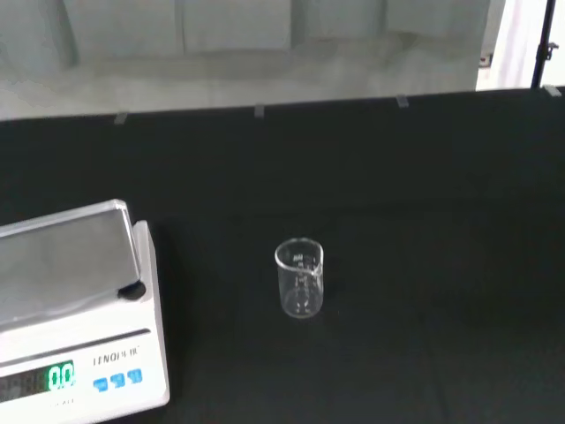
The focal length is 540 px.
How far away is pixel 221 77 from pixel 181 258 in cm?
64.5

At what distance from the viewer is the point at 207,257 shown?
70.1 centimetres

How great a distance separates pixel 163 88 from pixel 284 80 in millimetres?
277

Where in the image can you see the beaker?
[300, 278]

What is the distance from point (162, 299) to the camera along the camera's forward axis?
2.118 feet

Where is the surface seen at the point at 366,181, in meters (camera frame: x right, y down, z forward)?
(0.124, -0.048, 0.820)

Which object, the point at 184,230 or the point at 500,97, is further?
the point at 500,97

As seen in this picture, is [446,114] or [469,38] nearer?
[446,114]

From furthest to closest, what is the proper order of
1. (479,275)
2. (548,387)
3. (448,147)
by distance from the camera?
(448,147), (479,275), (548,387)

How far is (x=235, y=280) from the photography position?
26.22 inches

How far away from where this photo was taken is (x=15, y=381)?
0.517 m

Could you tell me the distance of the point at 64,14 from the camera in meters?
1.145

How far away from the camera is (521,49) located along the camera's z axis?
49.52 inches

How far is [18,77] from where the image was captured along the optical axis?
1218 millimetres

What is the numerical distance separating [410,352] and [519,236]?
24.9 cm

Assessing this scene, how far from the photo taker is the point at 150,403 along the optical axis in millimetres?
522

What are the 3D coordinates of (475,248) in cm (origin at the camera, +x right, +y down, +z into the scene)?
(24.3, 4.6, 69.4)

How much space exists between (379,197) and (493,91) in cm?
41.1
